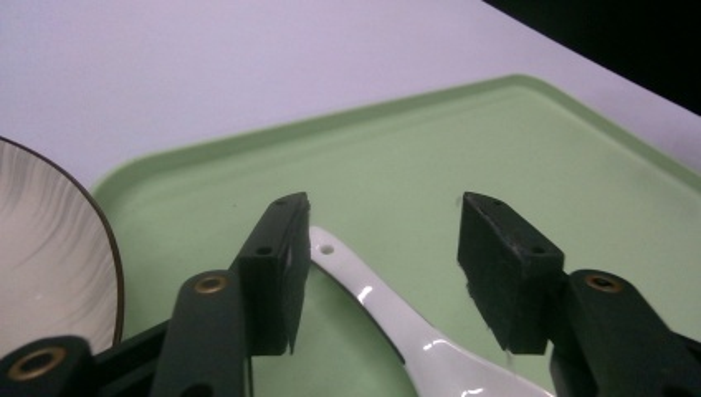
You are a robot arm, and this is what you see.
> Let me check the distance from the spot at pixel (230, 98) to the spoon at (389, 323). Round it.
I'd say 7 inches.
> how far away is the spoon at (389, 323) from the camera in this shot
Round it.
I'd say 5 inches.
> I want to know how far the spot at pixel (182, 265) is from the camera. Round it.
Estimated at 5 inches.
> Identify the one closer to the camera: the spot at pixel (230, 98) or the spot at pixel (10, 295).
The spot at pixel (10, 295) is in front.
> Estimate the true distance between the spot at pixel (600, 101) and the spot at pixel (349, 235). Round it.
Roughly 14 inches.
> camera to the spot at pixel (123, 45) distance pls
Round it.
That's 9 inches.
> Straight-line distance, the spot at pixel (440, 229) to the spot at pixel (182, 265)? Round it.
Best guess: 5 inches.
